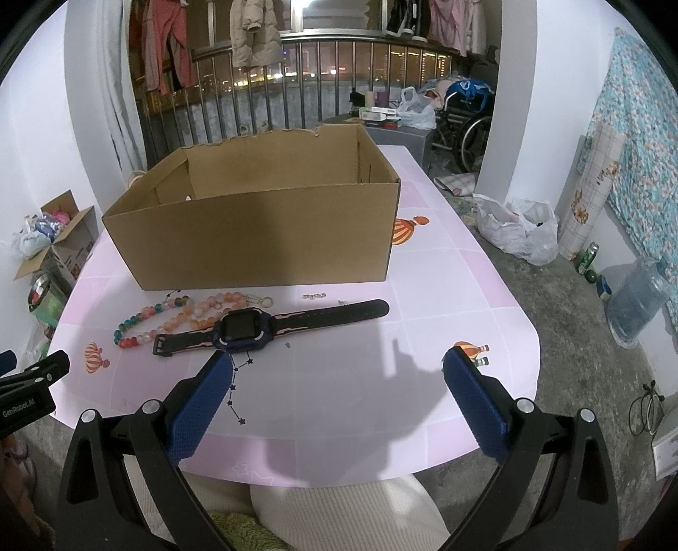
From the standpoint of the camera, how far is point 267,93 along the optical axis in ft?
5.833

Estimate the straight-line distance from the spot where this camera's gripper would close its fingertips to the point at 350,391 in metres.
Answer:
0.080

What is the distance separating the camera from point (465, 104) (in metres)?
1.202

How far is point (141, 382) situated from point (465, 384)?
261mm

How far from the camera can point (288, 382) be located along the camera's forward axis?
0.641 feet

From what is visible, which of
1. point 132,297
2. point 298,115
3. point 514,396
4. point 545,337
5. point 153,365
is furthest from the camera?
point 298,115

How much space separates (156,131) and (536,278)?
3.068m

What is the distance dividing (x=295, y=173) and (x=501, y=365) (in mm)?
381

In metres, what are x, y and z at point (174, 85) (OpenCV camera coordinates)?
(-1.274, -1.543, 1.315)

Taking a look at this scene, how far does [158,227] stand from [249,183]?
22.6cm

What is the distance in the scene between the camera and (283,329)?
0.223m

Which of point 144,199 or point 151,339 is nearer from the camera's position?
point 151,339

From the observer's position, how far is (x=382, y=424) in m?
0.170

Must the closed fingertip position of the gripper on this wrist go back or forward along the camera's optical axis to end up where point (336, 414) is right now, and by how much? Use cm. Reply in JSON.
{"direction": "forward", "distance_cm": 4.7}

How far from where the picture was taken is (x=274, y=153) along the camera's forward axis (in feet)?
1.176

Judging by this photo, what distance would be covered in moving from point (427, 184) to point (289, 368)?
1.322 ft

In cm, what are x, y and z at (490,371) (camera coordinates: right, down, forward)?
(13.8, 8.2, 19.2)

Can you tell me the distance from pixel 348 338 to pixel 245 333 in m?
0.090

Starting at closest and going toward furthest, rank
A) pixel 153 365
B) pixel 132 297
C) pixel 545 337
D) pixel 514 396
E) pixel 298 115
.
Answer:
pixel 514 396
pixel 153 365
pixel 132 297
pixel 545 337
pixel 298 115

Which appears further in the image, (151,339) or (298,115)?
(298,115)

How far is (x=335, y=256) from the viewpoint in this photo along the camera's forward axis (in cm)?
23.7

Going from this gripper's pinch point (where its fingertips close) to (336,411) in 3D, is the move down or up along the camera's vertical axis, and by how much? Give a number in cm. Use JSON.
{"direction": "down", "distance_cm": 6.2}

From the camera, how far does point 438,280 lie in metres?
0.270

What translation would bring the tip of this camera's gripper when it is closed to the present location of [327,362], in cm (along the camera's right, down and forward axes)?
(-0.8, 3.2, 7.9)

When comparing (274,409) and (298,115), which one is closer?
(274,409)

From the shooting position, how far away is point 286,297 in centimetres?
25.7

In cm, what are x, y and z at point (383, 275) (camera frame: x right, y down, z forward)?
(4.8, -0.5, 25.9)
